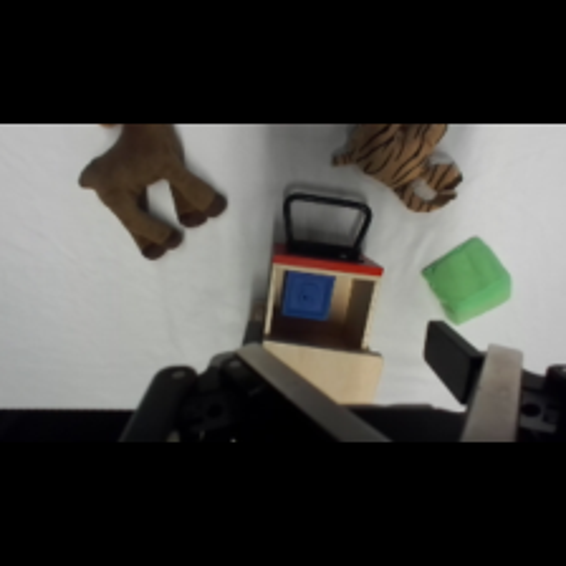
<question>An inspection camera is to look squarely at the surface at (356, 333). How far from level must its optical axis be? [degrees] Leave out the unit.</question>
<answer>1</answer>
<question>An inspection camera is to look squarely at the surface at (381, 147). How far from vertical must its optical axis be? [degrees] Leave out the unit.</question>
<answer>29</answer>
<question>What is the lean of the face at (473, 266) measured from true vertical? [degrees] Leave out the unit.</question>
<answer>47</answer>
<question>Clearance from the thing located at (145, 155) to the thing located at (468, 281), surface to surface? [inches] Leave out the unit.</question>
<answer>10.6</answer>
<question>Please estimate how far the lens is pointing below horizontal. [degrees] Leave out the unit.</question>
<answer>69</answer>
